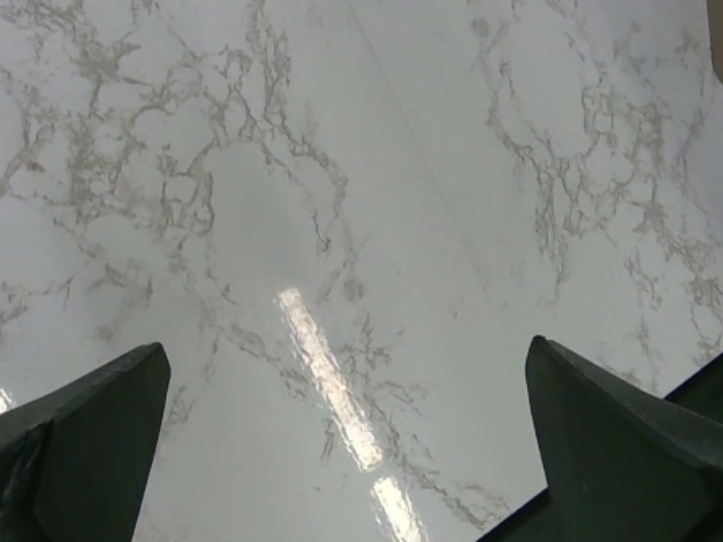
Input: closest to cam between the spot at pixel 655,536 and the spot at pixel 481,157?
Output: the spot at pixel 655,536
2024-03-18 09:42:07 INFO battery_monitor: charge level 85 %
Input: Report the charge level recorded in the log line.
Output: The recorded charge level is 85 %.
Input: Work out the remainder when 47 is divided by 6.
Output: The remainder is 5
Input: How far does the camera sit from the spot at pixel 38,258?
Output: 30.5 centimetres
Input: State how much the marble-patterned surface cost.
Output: I can't tell what the surface cost from a photo.
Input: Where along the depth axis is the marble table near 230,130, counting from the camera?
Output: 34.6 centimetres
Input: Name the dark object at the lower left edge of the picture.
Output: A gripper finger
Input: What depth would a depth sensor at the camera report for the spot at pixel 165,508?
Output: 31.5 centimetres
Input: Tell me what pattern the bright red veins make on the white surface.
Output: The veins on the white surface are greyish-brown, not bright red, and they form an irregular, branching marble pattern.
